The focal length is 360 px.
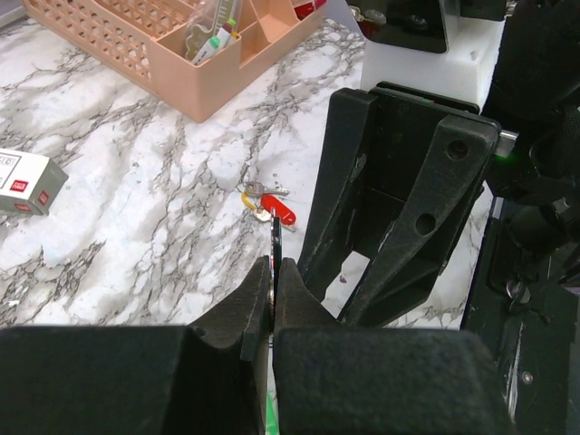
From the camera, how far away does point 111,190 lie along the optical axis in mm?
396

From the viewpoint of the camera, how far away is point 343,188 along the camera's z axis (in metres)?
0.169

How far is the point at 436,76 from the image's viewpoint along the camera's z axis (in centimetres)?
15.4

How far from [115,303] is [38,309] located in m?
0.066

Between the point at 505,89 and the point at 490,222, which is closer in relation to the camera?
the point at 505,89

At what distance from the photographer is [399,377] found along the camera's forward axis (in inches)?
1.22

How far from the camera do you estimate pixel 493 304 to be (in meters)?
0.414

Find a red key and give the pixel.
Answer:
[279,213]

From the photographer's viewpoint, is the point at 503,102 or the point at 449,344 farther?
the point at 503,102

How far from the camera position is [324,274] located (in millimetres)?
189

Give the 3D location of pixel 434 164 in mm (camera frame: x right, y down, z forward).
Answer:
(58, -23, 144)

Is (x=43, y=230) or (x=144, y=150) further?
(x=144, y=150)

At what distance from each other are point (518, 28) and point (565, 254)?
41.0 centimetres

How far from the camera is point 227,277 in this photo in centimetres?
37.2

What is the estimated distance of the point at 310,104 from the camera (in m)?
0.524

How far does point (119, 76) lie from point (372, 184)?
44.4 centimetres

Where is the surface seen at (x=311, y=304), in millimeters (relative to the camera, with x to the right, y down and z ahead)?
(5, 22, 95)

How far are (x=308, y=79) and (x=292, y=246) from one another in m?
0.293
